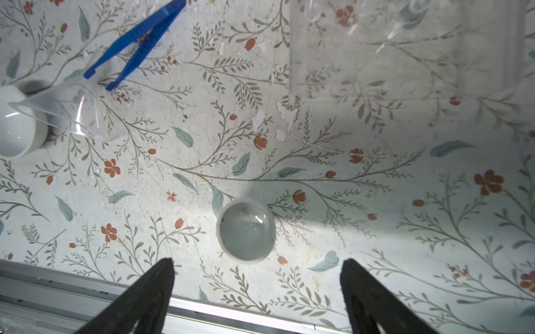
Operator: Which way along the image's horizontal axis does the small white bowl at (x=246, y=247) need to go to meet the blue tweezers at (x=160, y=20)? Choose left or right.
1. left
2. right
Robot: 1
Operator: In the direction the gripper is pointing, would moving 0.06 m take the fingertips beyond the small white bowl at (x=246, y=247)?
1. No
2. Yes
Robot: 2
